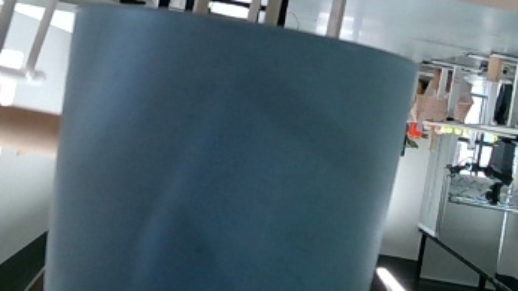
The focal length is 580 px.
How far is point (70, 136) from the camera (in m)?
0.114
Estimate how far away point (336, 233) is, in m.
0.108
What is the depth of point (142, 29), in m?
0.100
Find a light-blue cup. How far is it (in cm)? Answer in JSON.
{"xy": [229, 155], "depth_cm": 9.9}
